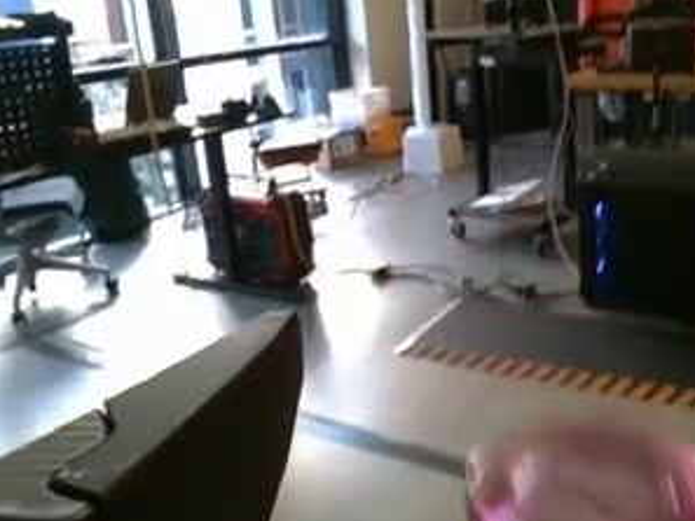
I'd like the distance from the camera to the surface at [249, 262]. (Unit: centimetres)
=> 327.4 cm
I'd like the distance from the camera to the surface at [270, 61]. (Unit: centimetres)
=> 501.5 cm
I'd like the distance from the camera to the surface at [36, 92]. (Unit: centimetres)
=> 211.9 cm
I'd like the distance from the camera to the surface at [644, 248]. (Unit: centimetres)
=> 257.7 cm
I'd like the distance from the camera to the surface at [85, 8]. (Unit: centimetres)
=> 396.8 cm
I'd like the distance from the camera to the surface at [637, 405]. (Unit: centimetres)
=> 210.0 cm
